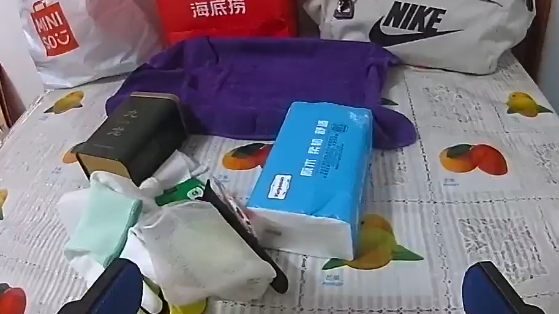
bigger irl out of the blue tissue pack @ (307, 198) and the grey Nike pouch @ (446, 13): the grey Nike pouch
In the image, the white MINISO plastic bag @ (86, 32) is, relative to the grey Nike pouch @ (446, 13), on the left.
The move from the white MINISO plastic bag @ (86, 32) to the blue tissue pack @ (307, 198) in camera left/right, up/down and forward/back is 355 mm to the right, 233 mm down and 213 mm back.
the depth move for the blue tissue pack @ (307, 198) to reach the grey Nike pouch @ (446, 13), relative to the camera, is farther
